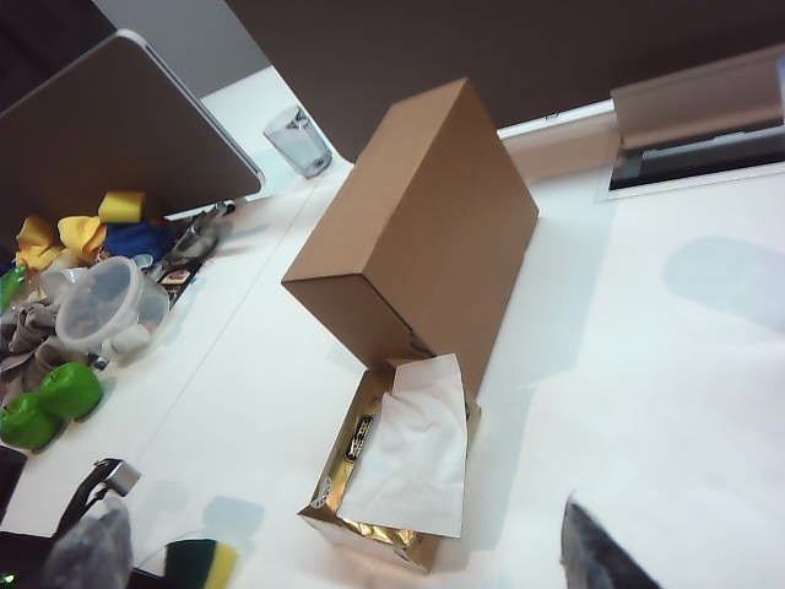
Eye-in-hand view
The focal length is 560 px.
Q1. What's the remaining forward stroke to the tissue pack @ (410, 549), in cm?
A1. Approx. 17.2 cm.

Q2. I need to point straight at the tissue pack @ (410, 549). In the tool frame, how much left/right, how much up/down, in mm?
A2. Go 13 mm to the right and 266 mm down.

